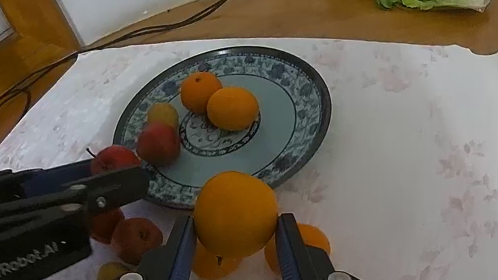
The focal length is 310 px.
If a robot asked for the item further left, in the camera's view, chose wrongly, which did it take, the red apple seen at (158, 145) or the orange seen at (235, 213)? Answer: The orange.
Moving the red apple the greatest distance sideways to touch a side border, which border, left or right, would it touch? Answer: Right.
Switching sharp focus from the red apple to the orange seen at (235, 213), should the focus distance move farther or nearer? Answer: Nearer.
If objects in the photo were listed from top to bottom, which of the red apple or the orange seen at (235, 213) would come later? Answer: The orange.
